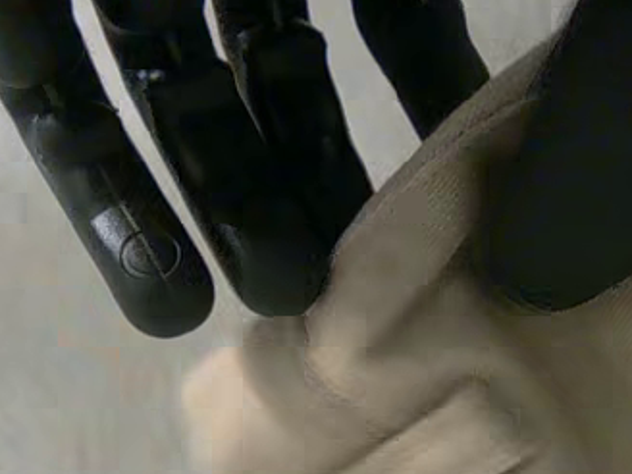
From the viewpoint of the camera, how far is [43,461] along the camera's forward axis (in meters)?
0.620

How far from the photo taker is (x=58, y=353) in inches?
25.15

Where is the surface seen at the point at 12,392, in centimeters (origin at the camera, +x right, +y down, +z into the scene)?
(-25.4, 13.1, 64.1)

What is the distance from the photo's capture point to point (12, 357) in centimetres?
64.8

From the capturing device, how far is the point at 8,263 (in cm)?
67.0

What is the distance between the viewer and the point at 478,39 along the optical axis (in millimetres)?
615

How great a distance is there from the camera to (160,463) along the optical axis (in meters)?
0.596

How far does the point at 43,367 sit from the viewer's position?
639 millimetres

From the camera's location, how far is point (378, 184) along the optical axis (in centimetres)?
60.9

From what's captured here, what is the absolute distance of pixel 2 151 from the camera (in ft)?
2.287
